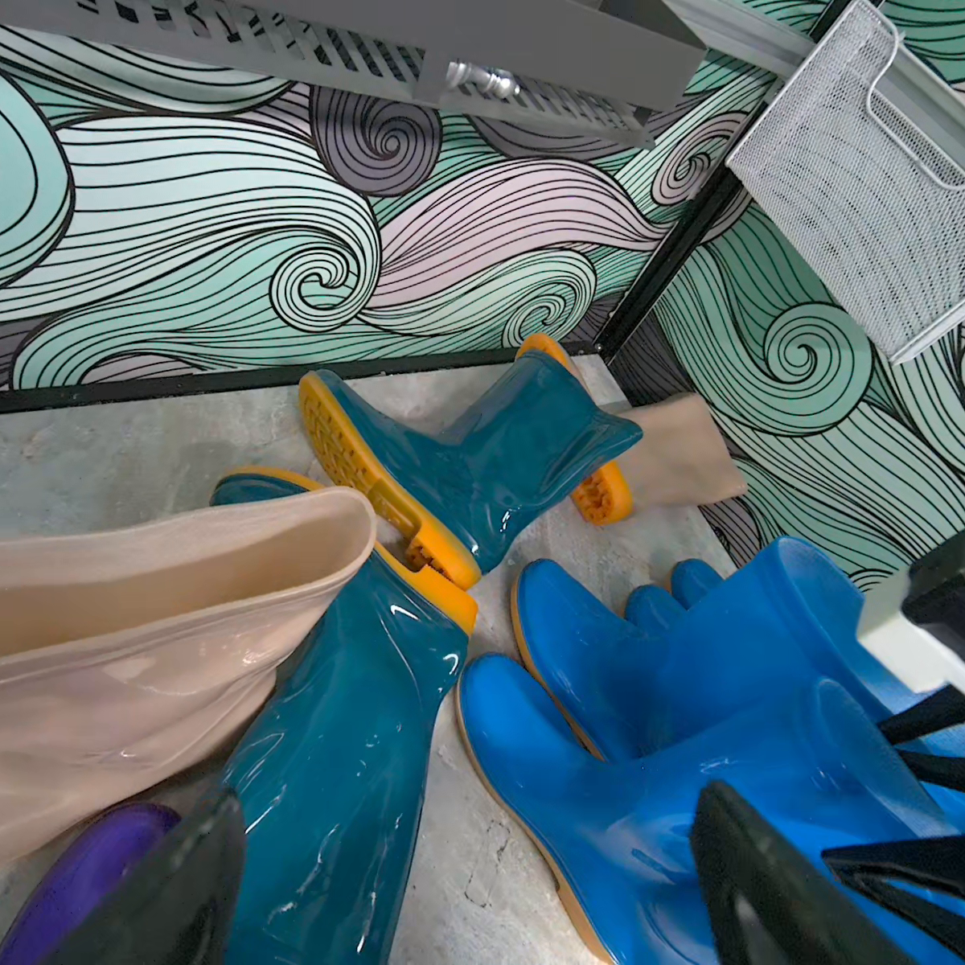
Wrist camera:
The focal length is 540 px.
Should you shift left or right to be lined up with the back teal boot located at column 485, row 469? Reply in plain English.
Horizontally, the back teal boot located at column 485, row 469 is offset from the gripper to the right.
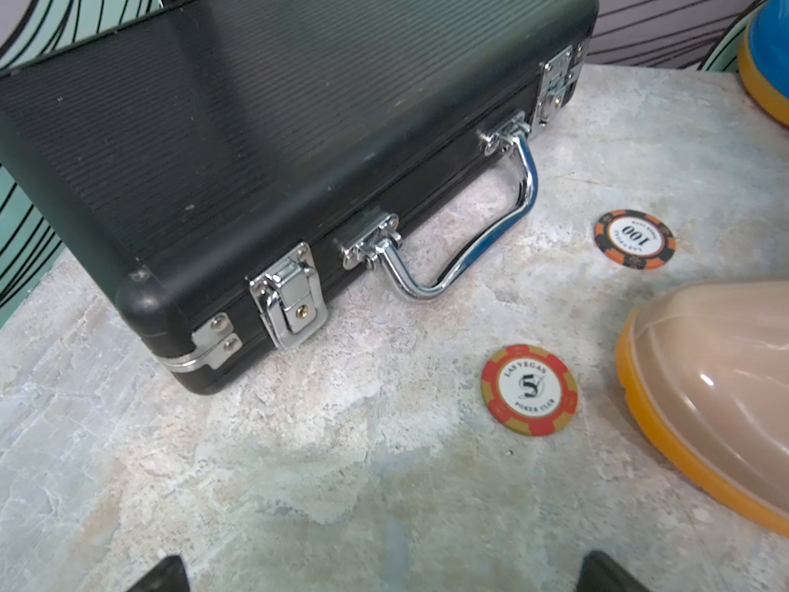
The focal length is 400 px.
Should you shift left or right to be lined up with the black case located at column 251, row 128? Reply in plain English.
Horizontally, the black case located at column 251, row 128 is offset from the gripper to the left.
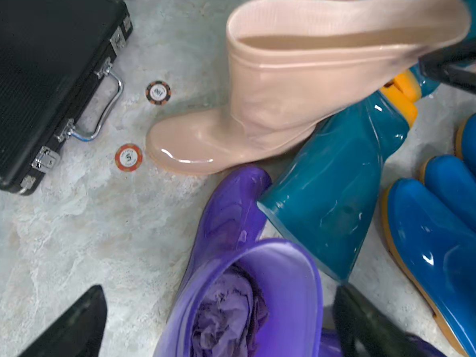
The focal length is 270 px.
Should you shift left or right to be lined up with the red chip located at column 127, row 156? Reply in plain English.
Horizontally, the red chip located at column 127, row 156 is offset from the gripper to the left.
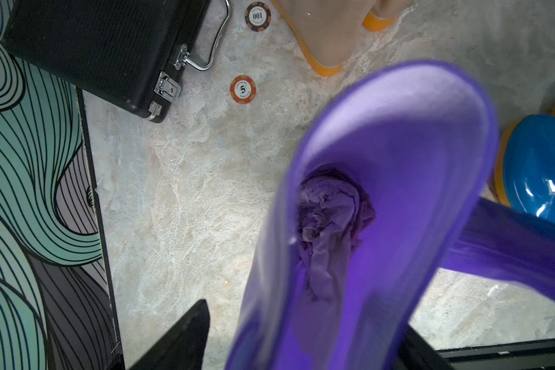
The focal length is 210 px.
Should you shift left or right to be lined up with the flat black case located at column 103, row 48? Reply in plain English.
Horizontally, the flat black case located at column 103, row 48 is offset from the gripper to the left.
